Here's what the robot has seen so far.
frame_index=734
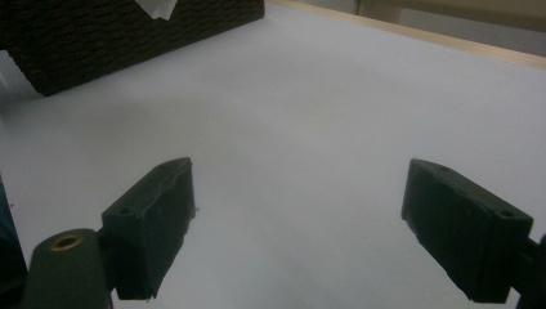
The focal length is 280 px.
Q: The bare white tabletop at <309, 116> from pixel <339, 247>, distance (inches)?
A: approximately 5.7 inches
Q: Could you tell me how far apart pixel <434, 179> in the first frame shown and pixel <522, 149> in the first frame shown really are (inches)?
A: approximately 8.9 inches
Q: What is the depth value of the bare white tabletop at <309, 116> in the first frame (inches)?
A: approximately 11.2 inches
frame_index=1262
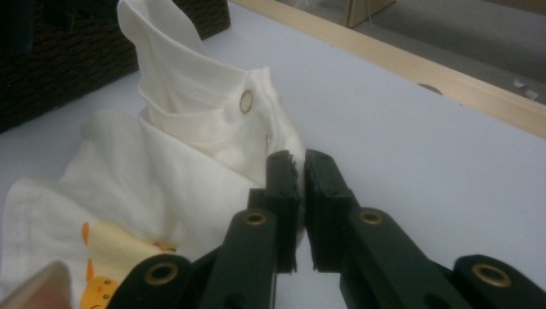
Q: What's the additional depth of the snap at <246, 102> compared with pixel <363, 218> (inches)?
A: approximately 3.2 inches
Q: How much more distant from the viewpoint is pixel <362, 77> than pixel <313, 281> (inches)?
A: approximately 6.7 inches
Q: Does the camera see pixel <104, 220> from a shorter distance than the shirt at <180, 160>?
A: nope
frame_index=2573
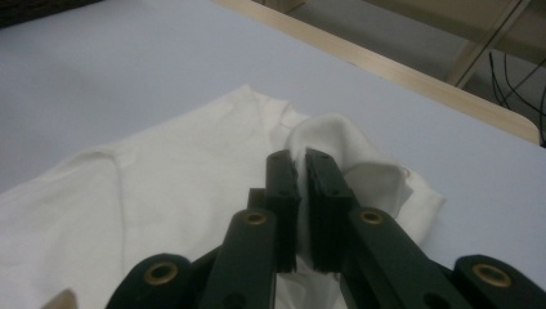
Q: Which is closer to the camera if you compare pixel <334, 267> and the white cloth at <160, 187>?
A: pixel <334, 267>
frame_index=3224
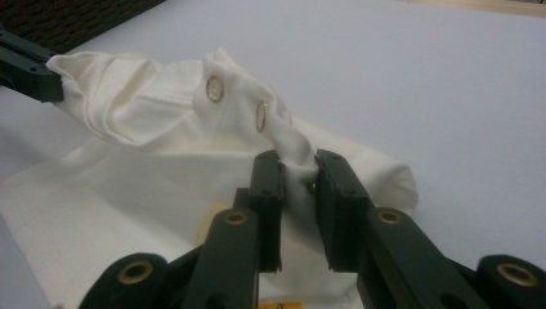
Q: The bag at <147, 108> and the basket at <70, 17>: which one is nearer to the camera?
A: the bag
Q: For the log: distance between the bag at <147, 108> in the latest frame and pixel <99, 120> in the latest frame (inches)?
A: approximately 1.2 inches
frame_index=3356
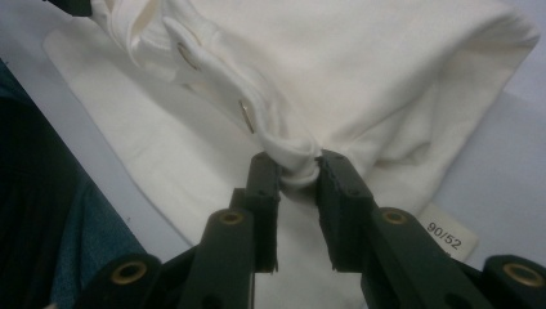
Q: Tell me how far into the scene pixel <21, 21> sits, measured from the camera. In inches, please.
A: approximately 10.0 inches
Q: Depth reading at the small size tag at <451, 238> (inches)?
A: approximately 4.7 inches
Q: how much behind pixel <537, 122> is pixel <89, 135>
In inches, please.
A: approximately 2.1 inches
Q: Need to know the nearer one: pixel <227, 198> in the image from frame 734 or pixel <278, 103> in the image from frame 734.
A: pixel <227, 198> in the image from frame 734
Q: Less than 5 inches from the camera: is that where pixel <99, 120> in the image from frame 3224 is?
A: nope
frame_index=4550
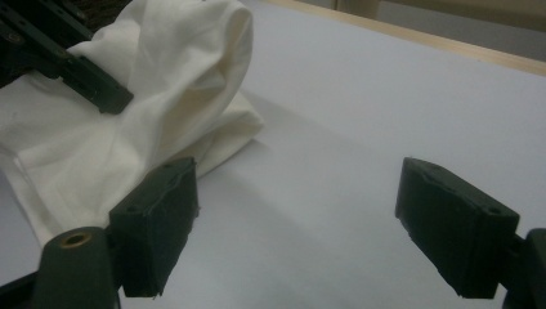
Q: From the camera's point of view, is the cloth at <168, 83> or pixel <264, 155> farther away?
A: pixel <264, 155>
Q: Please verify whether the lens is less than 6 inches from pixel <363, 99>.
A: nope
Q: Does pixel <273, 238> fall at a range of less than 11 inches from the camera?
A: yep
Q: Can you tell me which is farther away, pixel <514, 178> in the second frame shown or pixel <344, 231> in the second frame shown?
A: pixel <514, 178> in the second frame shown
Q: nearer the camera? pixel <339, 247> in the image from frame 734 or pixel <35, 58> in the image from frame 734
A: pixel <339, 247> in the image from frame 734
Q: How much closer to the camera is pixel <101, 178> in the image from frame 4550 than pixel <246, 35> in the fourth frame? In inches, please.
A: 7.3 inches
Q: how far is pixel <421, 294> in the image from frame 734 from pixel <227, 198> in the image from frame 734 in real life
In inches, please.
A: approximately 5.5 inches
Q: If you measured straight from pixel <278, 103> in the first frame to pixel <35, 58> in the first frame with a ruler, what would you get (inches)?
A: approximately 11.3 inches
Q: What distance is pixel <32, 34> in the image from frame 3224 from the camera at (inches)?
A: approximately 14.1 inches
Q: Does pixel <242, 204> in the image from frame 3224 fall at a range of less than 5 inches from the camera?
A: yep
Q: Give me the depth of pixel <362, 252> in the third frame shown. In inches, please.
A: approximately 2.4 inches
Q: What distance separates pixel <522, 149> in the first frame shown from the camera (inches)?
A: approximately 9.2 inches
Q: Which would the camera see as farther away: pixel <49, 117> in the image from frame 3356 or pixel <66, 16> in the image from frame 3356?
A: pixel <66, 16> in the image from frame 3356
